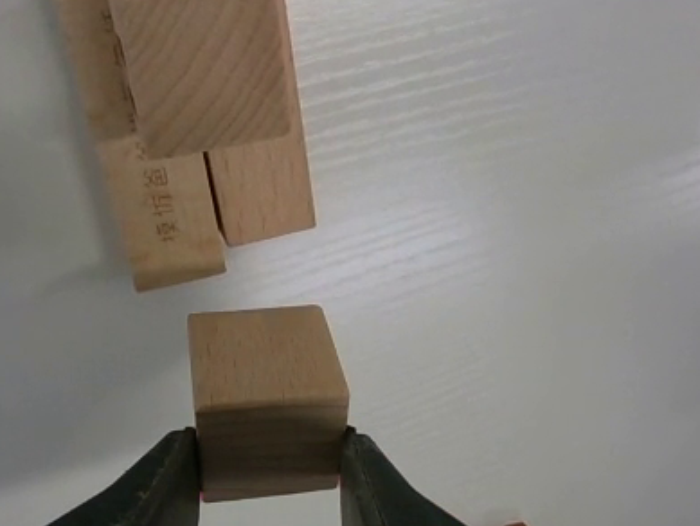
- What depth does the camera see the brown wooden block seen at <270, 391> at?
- That's 5.3 in.
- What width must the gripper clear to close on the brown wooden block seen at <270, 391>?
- I'd put it at 1.2 in.
